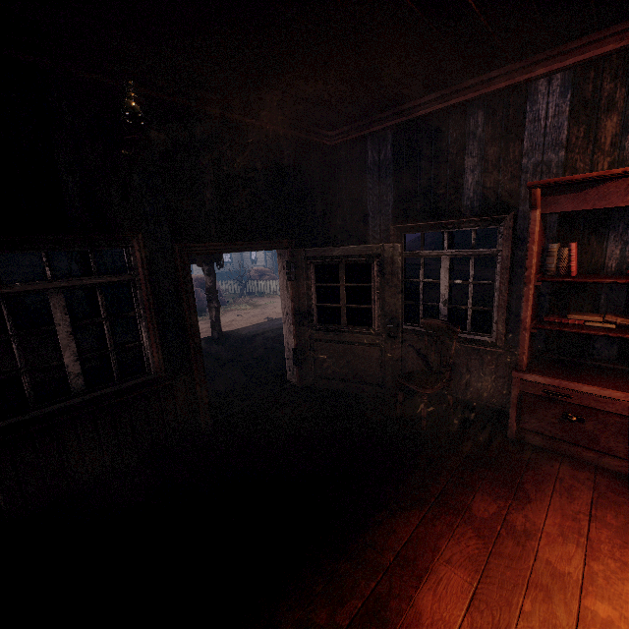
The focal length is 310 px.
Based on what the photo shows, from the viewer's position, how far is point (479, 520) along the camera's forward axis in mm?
2518

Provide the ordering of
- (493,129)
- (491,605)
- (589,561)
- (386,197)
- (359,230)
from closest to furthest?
(491,605) < (589,561) < (493,129) < (386,197) < (359,230)

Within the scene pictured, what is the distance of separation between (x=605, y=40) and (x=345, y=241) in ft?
11.4

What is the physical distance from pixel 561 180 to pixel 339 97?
2597mm

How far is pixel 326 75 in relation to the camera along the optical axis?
3.29 metres

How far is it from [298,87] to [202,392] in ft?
12.2

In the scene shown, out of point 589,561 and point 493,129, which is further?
point 493,129

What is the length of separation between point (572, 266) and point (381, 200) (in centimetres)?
254

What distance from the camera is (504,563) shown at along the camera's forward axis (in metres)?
2.18

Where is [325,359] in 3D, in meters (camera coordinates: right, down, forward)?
(0.17, 0.68, 4.80)

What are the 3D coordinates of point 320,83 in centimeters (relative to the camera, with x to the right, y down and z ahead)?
(7, -254, 345)

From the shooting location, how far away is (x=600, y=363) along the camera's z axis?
3.31m

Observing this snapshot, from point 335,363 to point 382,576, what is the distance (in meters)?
2.81

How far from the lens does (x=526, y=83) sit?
3295mm

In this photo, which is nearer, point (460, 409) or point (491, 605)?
point (491, 605)

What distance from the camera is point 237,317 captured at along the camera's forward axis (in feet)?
49.0

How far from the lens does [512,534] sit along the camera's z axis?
239 cm

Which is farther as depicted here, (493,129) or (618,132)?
(493,129)

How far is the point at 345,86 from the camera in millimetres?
3568

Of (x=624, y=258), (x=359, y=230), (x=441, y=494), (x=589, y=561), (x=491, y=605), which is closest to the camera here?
(x=491, y=605)

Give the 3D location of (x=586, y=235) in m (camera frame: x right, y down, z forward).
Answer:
(2.78, -0.81, 3.22)

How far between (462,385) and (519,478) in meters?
1.56

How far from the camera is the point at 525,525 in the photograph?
2.45 m
